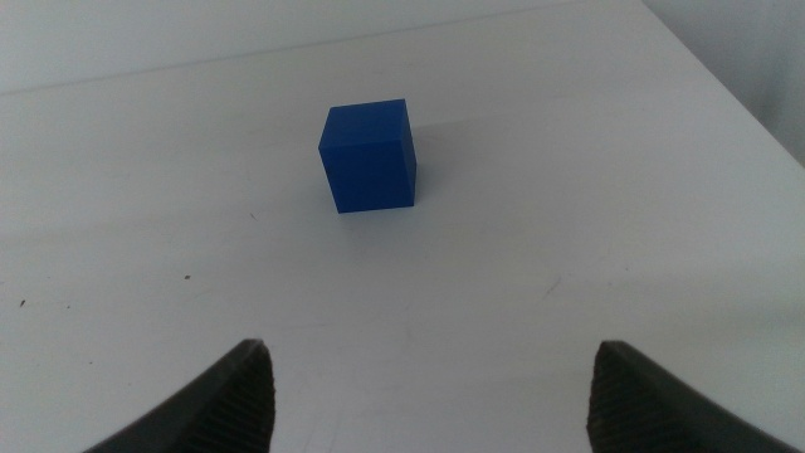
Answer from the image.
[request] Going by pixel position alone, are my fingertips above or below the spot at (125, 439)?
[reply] above
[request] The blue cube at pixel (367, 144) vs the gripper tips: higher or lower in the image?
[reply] higher
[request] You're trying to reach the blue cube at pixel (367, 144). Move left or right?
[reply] left
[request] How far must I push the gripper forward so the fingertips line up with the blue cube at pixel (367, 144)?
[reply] 9.0 in
